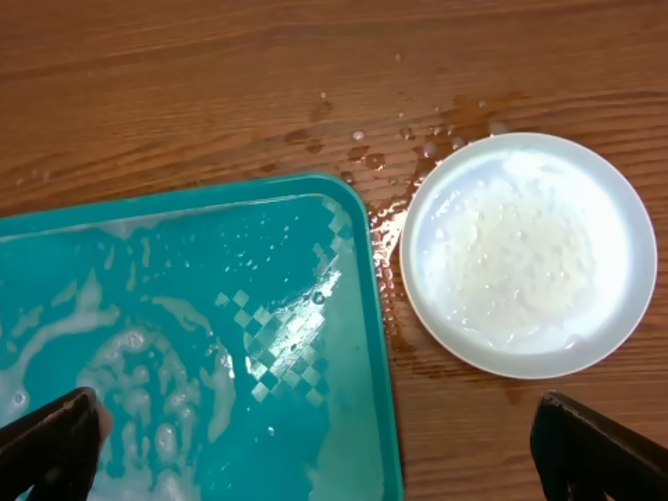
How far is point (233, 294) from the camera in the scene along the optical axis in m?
0.385

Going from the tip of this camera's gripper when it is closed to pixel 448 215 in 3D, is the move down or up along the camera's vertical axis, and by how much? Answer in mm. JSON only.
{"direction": "up", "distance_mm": 63}

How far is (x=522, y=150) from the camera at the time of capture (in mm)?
364

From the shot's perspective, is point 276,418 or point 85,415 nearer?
point 85,415

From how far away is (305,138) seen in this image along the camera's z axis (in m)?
0.402

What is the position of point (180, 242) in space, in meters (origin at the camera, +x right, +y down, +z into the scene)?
(-0.137, -0.007, 0.395)

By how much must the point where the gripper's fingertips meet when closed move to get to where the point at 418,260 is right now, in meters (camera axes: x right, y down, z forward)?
(0.071, -0.026, 0.268)

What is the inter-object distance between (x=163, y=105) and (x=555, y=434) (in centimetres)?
42.6

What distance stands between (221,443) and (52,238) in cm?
24.3

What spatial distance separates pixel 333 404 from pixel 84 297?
241mm

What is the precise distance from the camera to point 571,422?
83mm

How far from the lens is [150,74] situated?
0.425 m

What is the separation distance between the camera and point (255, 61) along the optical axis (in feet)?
1.370

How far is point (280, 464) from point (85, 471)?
0.993ft

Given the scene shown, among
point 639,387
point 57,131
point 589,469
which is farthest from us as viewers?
point 57,131

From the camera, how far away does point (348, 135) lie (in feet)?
1.309

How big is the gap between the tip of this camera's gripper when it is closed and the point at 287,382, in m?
0.287

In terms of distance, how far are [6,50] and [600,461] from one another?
1.904 feet

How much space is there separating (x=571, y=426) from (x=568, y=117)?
1.204ft

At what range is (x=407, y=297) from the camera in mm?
374

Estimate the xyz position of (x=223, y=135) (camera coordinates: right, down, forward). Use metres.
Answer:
(-0.102, -0.106, 0.410)

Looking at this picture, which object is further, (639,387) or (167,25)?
(167,25)

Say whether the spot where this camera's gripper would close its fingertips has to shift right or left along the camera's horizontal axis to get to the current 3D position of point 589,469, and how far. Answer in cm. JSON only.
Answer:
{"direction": "right", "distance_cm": 4.8}

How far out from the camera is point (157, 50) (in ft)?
1.405

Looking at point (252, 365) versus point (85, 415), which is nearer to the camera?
point (85, 415)

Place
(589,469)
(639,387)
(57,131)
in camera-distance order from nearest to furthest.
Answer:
1. (589,469)
2. (639,387)
3. (57,131)

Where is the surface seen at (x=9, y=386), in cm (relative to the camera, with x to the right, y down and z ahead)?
(-29.3, 12.2, 39.2)
